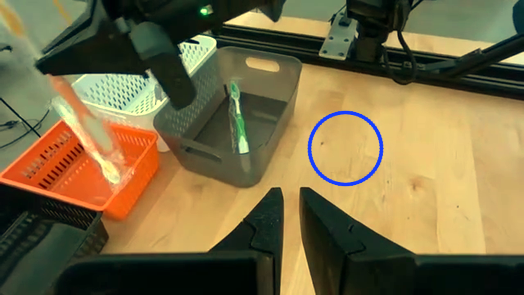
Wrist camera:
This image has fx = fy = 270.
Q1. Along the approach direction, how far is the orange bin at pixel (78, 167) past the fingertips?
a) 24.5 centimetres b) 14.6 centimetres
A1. a

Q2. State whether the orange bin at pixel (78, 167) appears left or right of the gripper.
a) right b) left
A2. b

